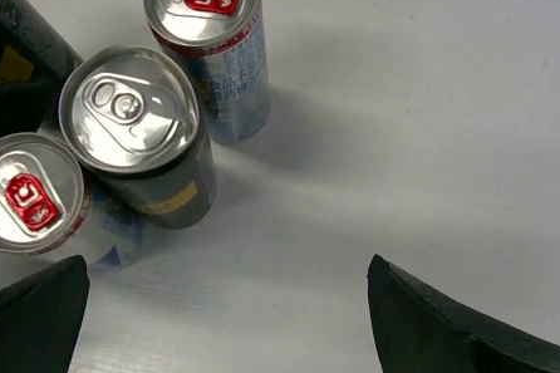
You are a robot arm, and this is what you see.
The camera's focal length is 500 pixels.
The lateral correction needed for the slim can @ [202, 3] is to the left.
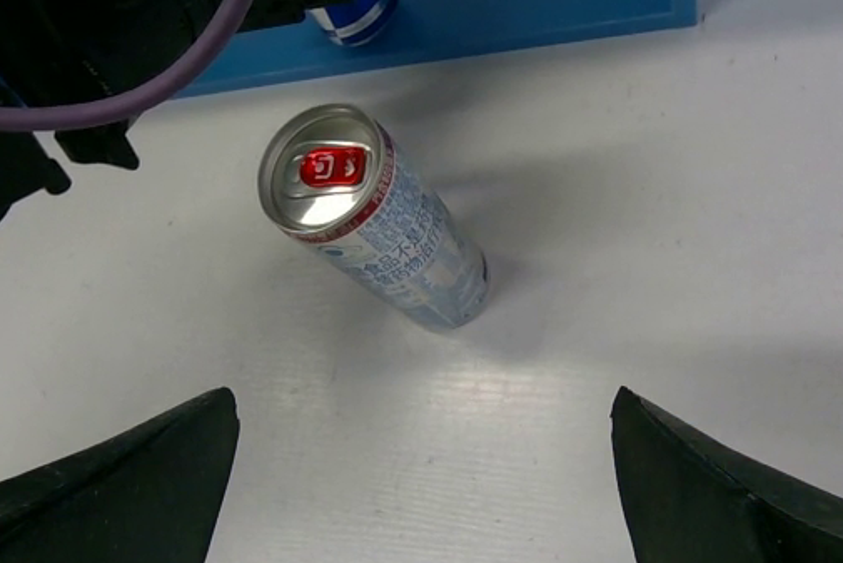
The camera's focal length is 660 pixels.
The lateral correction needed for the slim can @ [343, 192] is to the left.
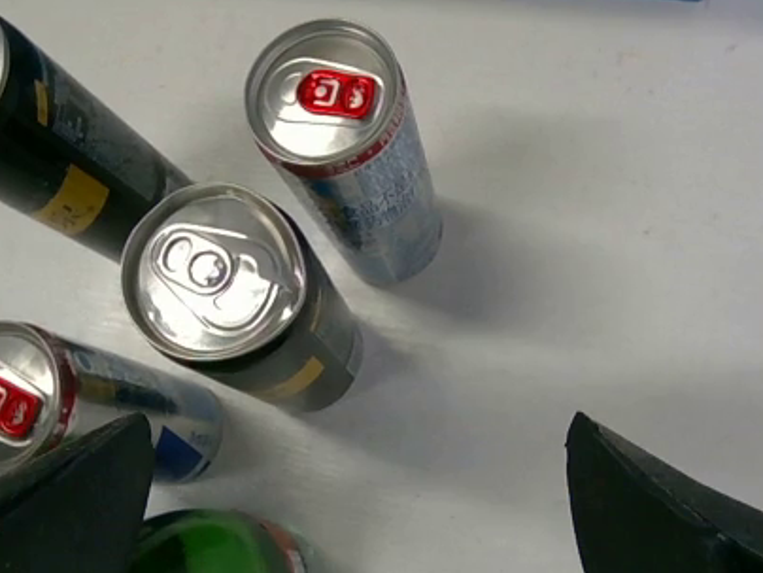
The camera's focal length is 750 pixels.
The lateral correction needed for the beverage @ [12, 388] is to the left.
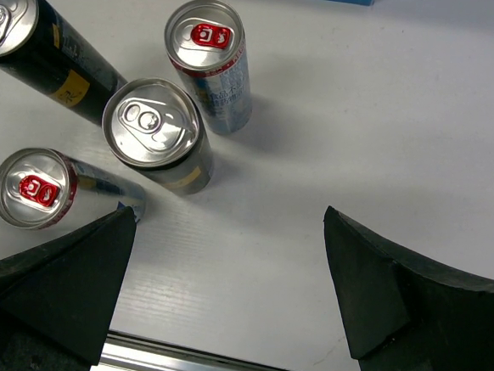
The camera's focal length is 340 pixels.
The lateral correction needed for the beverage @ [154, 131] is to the left.
